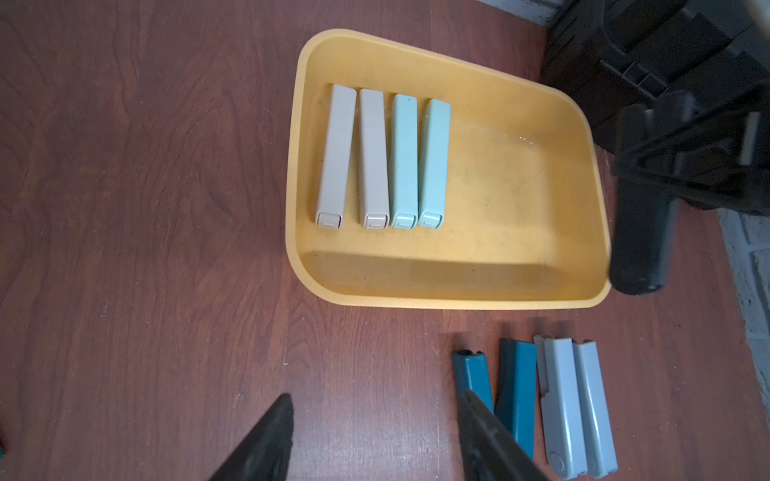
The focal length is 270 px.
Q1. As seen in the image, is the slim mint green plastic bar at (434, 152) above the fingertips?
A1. Yes.

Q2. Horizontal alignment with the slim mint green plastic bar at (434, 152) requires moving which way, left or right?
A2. Right.

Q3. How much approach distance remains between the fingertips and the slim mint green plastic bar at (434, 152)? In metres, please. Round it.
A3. 0.25 m.

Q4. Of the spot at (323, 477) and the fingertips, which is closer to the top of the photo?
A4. The fingertips.

